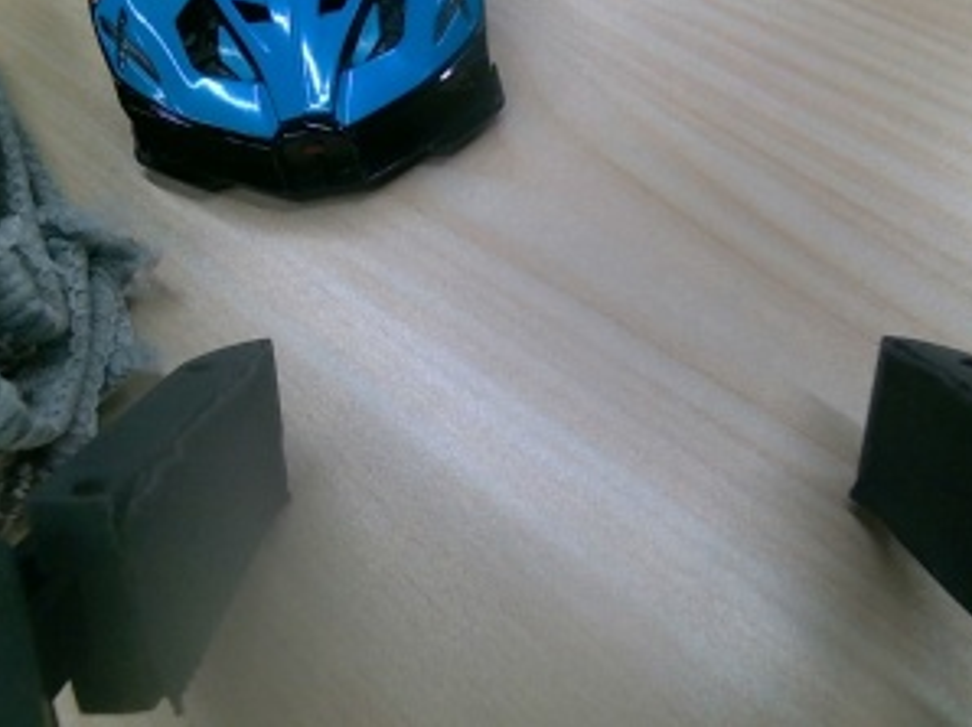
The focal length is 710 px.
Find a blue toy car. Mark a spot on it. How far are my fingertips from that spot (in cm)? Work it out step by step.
Where the fingertips would meet: at (563, 376), depth ≈ 11.2 cm
Blue toy car: at (304, 70), depth ≈ 11.6 cm
Forward = object depth - fingertip depth = 11.6 - 11.2 = 0.4 cm
Right of the fingertips ≈ -4.2 cm
Down from the fingertips ≈ -5.0 cm
Distance = √(forward² + right² + down²) = √(0.4² + (-4.2)² + (-5.0)²) = 6.5 cm
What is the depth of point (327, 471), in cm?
10.3
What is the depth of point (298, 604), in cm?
9.4
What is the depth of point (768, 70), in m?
0.141
